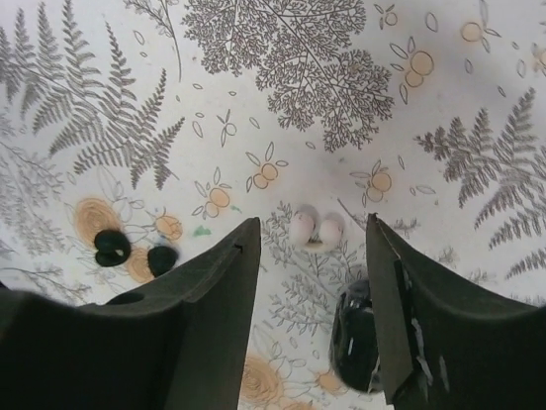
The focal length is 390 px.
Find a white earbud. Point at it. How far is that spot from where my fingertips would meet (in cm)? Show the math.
Where the fingertips would meet: at (313, 226), depth ≈ 14.9 cm
White earbud: at (302, 224), depth ≈ 21.3 cm
Ahead = object depth - fingertip depth = 21.3 - 14.9 = 6.4 cm
Right of the fingertips ≈ -0.7 cm
Down from the fingertips ≈ 0.7 cm
Straight-line distance = sqrt(ahead^2 + right^2 + down^2) = sqrt(6.4^2 + (-0.7)^2 + 0.7^2) = 6.5 cm
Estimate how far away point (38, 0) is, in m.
0.226
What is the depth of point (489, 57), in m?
0.169
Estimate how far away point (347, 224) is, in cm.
20.9
